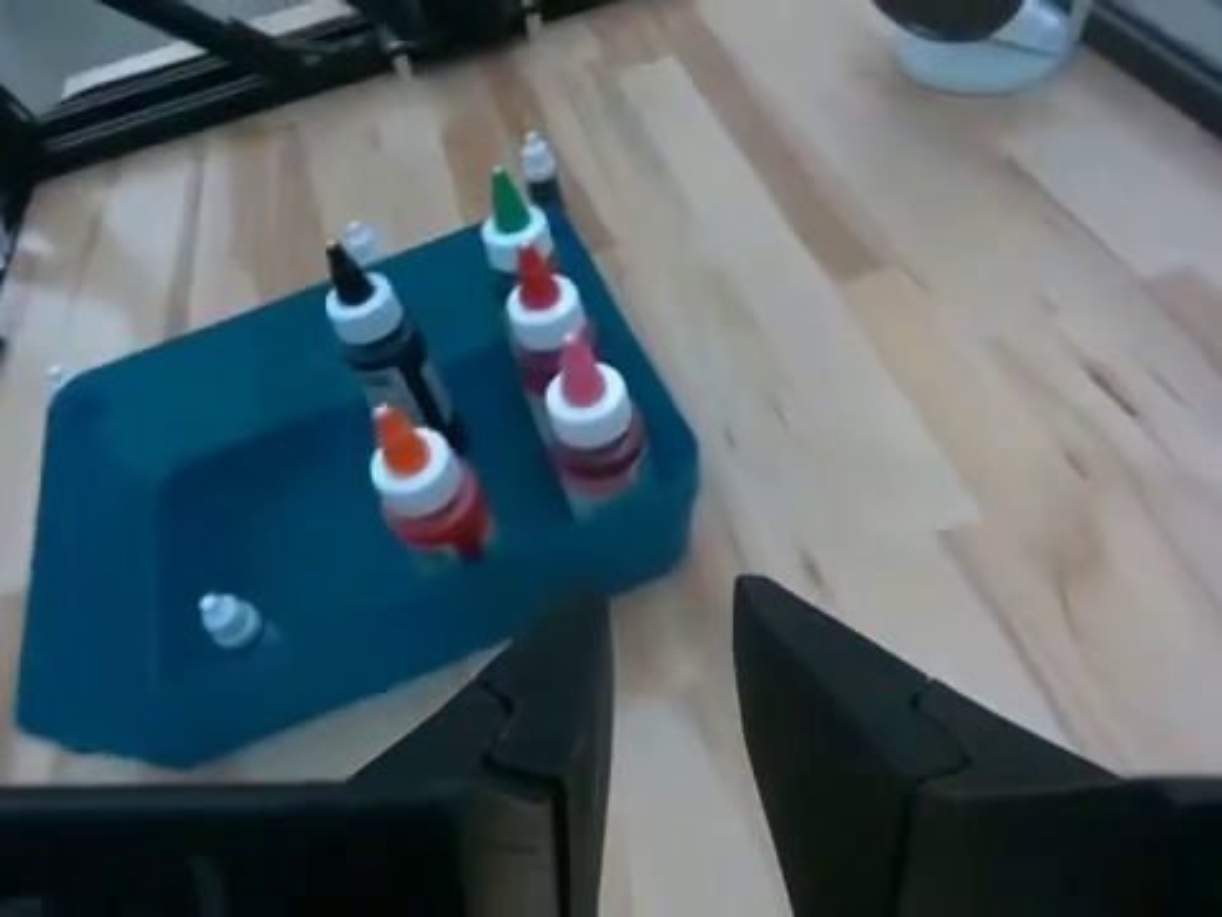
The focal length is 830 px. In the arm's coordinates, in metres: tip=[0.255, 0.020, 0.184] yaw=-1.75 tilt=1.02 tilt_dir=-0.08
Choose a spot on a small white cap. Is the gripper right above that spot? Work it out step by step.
Small white cap: pixel (594, 424)
Going straight down, the gripper lands at: (725, 898)
Error right in the image ≈ -0.028 m
Error up in the image ≈ 0.125 m
Image right, in the arm's axes = (cos(yaw), sin(yaw)) = (cos(-1.75), sin(-1.75)) = (-0.178, -0.984)
Image up, in the arm's axes = (-sin(yaw), cos(yaw)) = (0.984, -0.178)
Move = error right × image right + error up × image up = -0.028 × (-0.178, -0.984) + 0.125 × (0.984, -0.178) = (0.128, 0.005) m
Target = tip + move = (0.255, 0.020) + (0.128, 0.005) = (0.383, 0.025) m
Length of the move = √(0.128² + 0.005²) = 0.128 m
Lined up (within 0.02 m)? 0.128 ≥ 0.02, so no
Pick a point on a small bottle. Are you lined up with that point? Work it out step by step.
Small bottle: pixel (383, 345)
Going straight down, the gripper lands at: (725, 898)
Error right in the image ≈ -0.117 m
Error up in the image ≈ 0.191 m
Image right, in the arm's axes = (cos(yaw), sin(yaw)) = (cos(-1.75), sin(-1.75)) = (-0.178, -0.984)
Image up, in the arm's axes = (-sin(yaw), cos(yaw)) = (0.984, -0.178)
Move = error right × image right + error up × image up = -0.117 × (-0.178, -0.984) + 0.191 × (0.984, -0.178) = (0.209, 0.081) m
Target = tip + move = (0.255, 0.020) + (0.209, 0.081) = (0.464, 0.101) m
Length of the move = √(0.209² + 0.081²) = 0.224 m
Lined up (within 0.02 m)? 0.224 ≥ 0.02, so no
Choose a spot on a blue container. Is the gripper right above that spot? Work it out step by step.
Blue container: pixel (210, 497)
Going straight down, the gripper lands at: (725, 898)
Error right in the image ≈ -0.236 m
Error up in the image ≈ 0.185 m
Image right, in the arm's axes = (cos(yaw), sin(yaw)) = (cos(-1.75), sin(-1.75)) = (-0.178, -0.984)
Image up, in the arm's axes = (-sin(yaw), cos(yaw)) = (0.984, -0.178)
Move = error right × image right + error up × image up = -0.236 × (-0.178, -0.984) + 0.185 × (0.984, -0.178) = (0.224, 0.199) m
Target = tip + move = (0.255, 0.020) + (0.224, 0.199) = (0.479, 0.219) m
Length of the move = √(0.224² + 0.199²) = 0.300 m
Lined up (within 0.02 m)? 0.300 ≥ 0.02, so no
